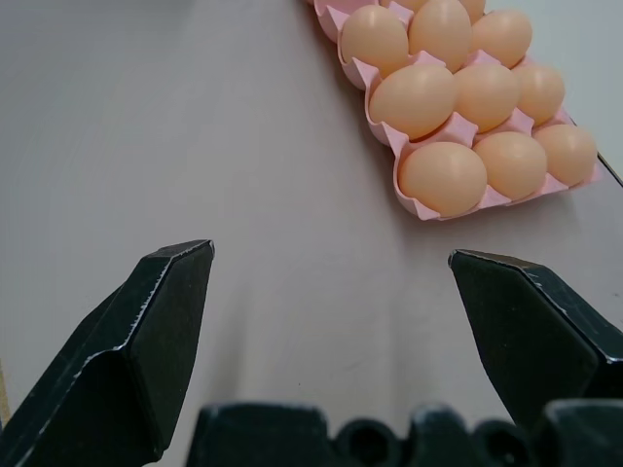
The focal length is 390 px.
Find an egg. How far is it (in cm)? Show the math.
Location: (569, 146)
Edges: (558, 125), (581, 180)
Size in the image = sqrt((581 - 558)**2 + (180 - 125)**2) = 60 px
Real size ~ 3.4 cm
Depth = focal length * real size / size in the image = 390 * 3.4 / 60 = 22.1 cm
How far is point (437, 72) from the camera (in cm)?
20.0
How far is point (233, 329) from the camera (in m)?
0.16
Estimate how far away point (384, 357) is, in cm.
17.2
